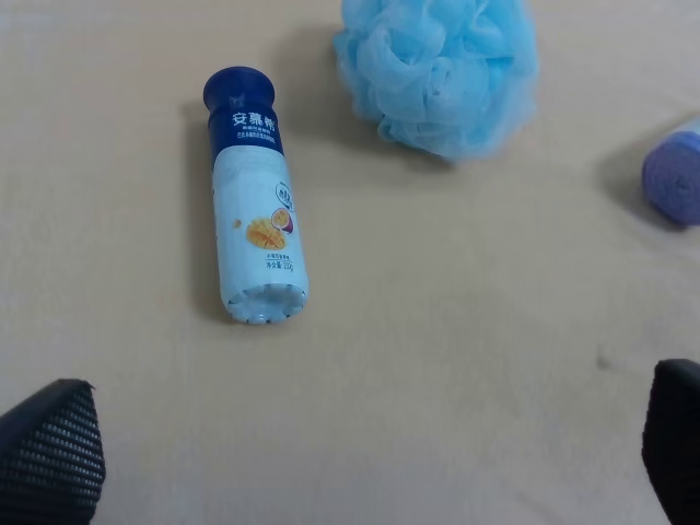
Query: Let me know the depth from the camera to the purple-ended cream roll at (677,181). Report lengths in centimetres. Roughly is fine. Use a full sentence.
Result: The range from the camera to the purple-ended cream roll at (677,181) is 43 centimetres.
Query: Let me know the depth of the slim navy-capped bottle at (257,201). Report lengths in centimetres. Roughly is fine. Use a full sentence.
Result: The range from the camera to the slim navy-capped bottle at (257,201) is 39 centimetres.
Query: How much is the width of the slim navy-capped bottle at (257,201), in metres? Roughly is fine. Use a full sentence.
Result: To fit around the slim navy-capped bottle at (257,201), the fingers should spread 0.05 metres.
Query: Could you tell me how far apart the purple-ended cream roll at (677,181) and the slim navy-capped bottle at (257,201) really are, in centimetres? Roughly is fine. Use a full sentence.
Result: distance from the purple-ended cream roll at (677,181) to the slim navy-capped bottle at (257,201) is roughly 27 centimetres
